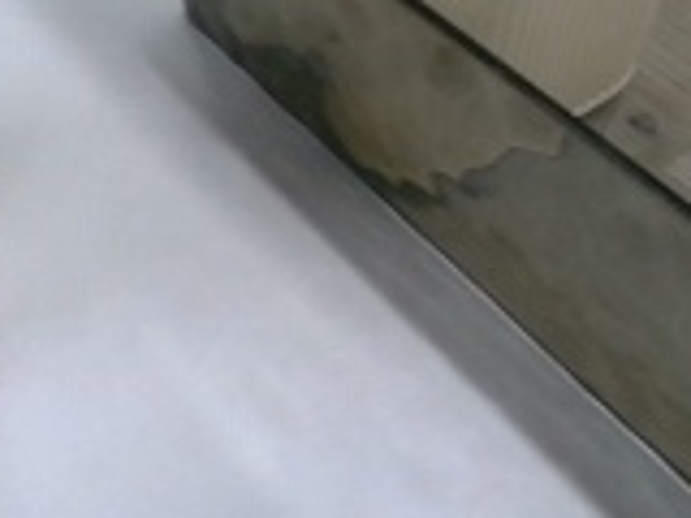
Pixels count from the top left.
Input: Work out whether the spot at (326, 161) or the spot at (377, 23) is the more distant one.
Output: the spot at (326, 161)
Input: Depth of the spot at (602, 170) from the viewer?
Output: 6.9 inches
Input: Say which is more distant from the camera: the spot at (28, 468) or the spot at (330, 209).
Output: the spot at (330, 209)
Input: Verify: the spot at (84, 45) has smaller depth from the camera than the spot at (282, 278). (yes/no)
Output: no
Input: How far from the spot at (326, 161) is the spot at (28, 468)?
Output: 4.4 inches
Input: Please estimate how far the spot at (377, 23) lies from the spot at (84, 45).
Output: 4.8 inches
